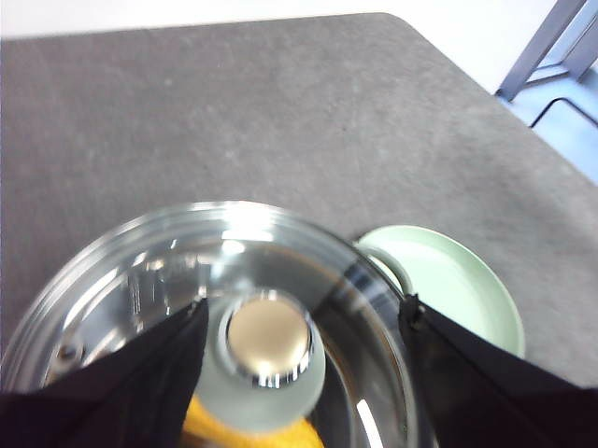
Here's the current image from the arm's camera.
The lid located at (234, 308) won't move. To reach it, does the corn located at (220, 431) go up or down in the image?
up

As pictured, is the lid located at (234, 308) to the left or the right of the gripper fingers?
left

If the gripper wants to line up with the corn located at (220, 431), which way should it move laterally?
left

